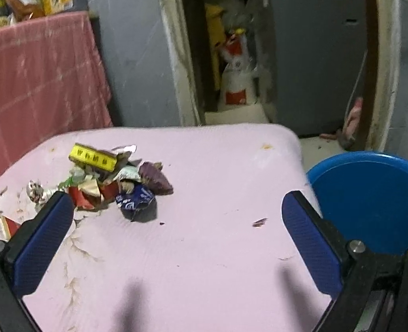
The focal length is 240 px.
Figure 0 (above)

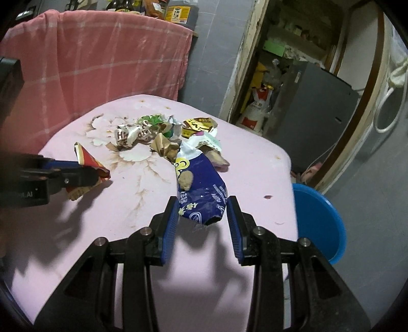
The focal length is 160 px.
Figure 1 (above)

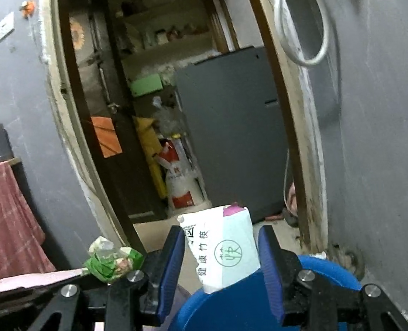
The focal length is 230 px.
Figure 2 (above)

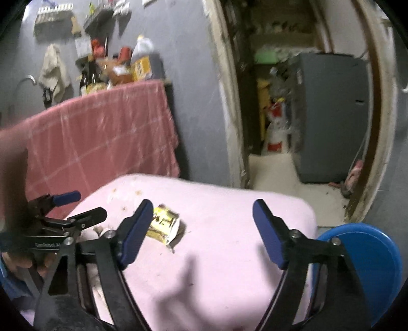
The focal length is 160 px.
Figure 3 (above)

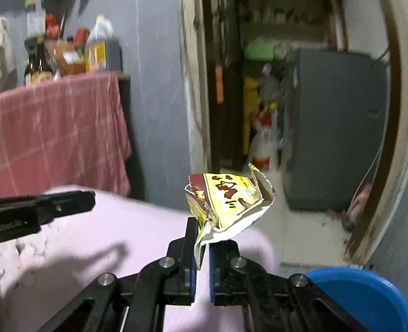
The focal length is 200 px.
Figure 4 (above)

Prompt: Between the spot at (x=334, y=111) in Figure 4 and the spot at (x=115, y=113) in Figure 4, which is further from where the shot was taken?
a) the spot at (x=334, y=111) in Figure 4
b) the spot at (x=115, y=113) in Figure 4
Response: a)

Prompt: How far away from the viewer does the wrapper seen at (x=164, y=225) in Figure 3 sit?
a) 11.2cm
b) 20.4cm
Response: b)

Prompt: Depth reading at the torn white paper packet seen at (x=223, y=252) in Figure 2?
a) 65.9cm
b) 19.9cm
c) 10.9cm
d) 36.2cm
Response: c)

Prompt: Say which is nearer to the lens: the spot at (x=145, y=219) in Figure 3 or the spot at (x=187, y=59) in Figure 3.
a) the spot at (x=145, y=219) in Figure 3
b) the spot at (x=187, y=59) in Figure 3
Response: a)

